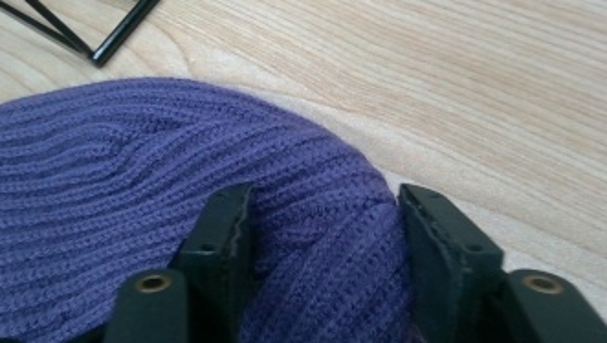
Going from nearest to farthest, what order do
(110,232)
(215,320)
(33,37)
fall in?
1. (215,320)
2. (110,232)
3. (33,37)

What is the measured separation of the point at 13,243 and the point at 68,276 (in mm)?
18

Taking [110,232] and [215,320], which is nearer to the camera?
[215,320]

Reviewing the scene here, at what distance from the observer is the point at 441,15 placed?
0.449 feet

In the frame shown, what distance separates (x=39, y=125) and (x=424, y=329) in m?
0.124

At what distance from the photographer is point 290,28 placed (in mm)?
146

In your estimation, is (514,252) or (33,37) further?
(33,37)

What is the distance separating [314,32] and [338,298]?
9.8 centimetres

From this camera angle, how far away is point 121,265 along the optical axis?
0.096 meters

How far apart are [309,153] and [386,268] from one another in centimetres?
3.2

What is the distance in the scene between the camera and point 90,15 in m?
0.167

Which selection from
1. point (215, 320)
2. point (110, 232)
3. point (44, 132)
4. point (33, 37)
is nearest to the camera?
point (215, 320)

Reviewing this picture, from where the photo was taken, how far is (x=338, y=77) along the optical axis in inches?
5.30

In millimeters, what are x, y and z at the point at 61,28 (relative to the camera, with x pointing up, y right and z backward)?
(56, -95, -154)

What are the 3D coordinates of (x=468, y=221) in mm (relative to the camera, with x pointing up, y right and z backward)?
(-10, 32, -78)

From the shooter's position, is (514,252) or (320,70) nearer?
(514,252)

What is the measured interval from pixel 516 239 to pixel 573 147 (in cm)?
3.1

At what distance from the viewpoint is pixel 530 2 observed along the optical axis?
13.3 centimetres

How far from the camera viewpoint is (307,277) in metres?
0.083

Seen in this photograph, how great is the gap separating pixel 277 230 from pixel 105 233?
0.046 meters

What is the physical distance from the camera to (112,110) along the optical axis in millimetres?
115

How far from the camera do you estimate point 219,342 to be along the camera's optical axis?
0.230 feet

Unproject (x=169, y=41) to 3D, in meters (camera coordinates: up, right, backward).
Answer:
(0.050, -0.052, -0.154)
